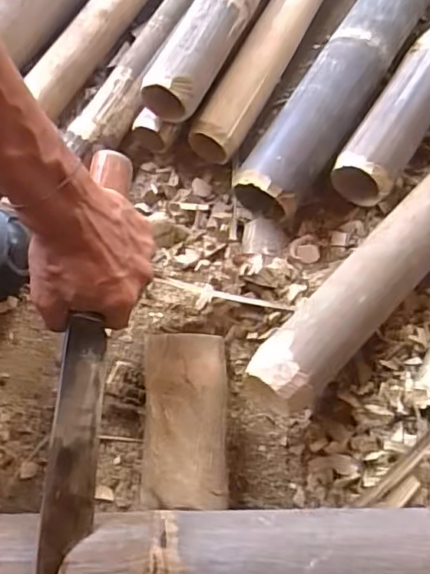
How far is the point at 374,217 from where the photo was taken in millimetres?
568

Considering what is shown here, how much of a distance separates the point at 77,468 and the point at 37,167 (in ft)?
0.672

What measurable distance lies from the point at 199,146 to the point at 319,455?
314 millimetres

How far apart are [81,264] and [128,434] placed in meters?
0.191

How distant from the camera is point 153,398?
47.1 centimetres

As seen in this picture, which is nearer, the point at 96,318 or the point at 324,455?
the point at 96,318

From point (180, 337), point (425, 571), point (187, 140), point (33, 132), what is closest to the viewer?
point (33, 132)

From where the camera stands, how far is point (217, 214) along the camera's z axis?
1.831ft

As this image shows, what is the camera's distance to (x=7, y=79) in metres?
0.307

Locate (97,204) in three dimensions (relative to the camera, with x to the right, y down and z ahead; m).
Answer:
(-0.082, -0.058, 0.382)

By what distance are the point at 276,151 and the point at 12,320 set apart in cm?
29.5

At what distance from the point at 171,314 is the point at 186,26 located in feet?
0.904

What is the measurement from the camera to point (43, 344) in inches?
20.43

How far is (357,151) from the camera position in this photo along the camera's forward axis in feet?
1.727

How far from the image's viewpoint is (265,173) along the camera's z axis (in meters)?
0.507

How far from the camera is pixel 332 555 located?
1.244ft

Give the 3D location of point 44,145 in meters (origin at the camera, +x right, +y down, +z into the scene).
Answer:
(-0.105, -0.087, 0.338)

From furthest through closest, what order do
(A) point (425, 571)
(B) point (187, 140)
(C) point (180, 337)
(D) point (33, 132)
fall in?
(B) point (187, 140) → (C) point (180, 337) → (A) point (425, 571) → (D) point (33, 132)

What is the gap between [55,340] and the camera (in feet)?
1.701

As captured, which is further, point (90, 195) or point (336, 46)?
point (336, 46)

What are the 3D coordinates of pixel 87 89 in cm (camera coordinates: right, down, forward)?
(-14.0, -21.6, 59.7)

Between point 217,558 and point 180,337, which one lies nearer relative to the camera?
point 217,558

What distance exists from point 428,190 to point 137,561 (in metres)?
0.393
